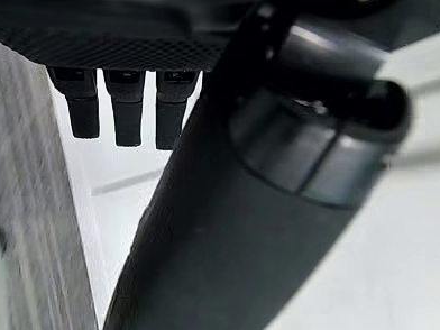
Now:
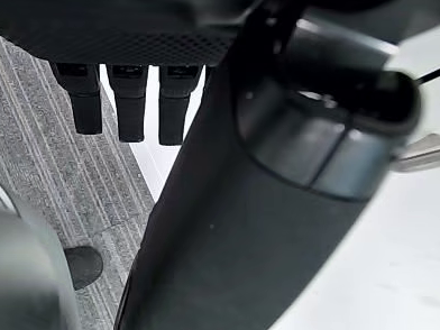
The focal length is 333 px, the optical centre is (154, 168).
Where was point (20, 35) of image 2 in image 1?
on the gripper
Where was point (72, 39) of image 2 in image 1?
on the gripper
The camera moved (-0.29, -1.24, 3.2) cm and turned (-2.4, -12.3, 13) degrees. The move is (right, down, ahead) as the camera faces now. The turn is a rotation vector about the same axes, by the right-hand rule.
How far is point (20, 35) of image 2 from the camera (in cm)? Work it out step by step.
Match in image 1: it moves with the camera, so can't triangulate
Depth by eye: about 6.7 cm
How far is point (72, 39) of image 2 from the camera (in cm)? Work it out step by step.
Match in image 1: it moves with the camera, so can't triangulate
Depth by eye: about 6.8 cm
